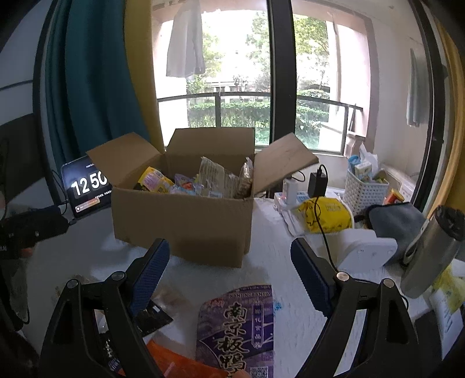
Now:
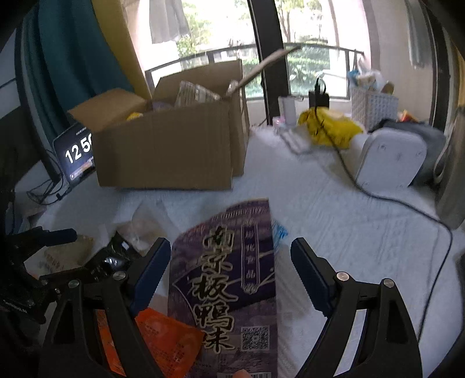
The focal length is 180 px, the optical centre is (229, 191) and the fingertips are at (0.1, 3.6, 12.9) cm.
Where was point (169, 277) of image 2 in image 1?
[196, 334]
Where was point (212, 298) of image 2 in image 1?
[232, 351]
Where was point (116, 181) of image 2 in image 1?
[134, 240]
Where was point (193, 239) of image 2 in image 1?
[215, 310]
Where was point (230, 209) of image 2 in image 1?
[242, 289]
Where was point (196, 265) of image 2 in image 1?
[220, 329]
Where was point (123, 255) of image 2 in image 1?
[156, 316]
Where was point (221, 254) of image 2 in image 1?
[237, 323]
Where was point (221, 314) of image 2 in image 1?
[237, 360]
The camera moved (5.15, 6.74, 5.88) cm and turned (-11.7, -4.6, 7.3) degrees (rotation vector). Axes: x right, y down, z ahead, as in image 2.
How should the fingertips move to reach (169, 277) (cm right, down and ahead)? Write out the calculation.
Same point in image 1: (196, 334)
Lens distortion: significant, but it mostly cancels in the depth
Corrected for the turn = (196, 334) rotated by (11.7, 4.6, -7.3) degrees = (228, 283)
Disparity in x = 228 - 169 = 59 px
Pixels from centre = 228 - 229 = -1 px
Depth = (focal length * move right - pixels from centre * move ahead) / disparity = (180 * 5.15 - (-1) * 5.88) / 59 = (927 - (-5.88)) / 59 = 932.88 / 59 = 15.8 cm
Right of the camera ≈ -6.0 cm
Down from the camera ≈ 8.6 cm
From the fingertips = (right, down, depth) - fingertips = (-6.0, 8.6, 15.8) - (0.1, 3.6, 12.9) = (-6.1, 5.0, 2.9) cm
Is that point where the fingertips would close? no
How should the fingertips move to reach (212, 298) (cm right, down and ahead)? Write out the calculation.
Same point in image 1: (232, 351)
Lens distortion: too large to triangulate
Estimated depth ≈ 12.1 cm
Right of the camera ≈ -1.3 cm
Down from the camera ≈ 8.3 cm
From the fingertips = (right, down, depth) - fingertips = (-1.3, 8.3, 12.1) - (0.1, 3.6, 12.9) = (-1.4, 4.7, -0.8) cm
Is that point where the fingertips would close? no
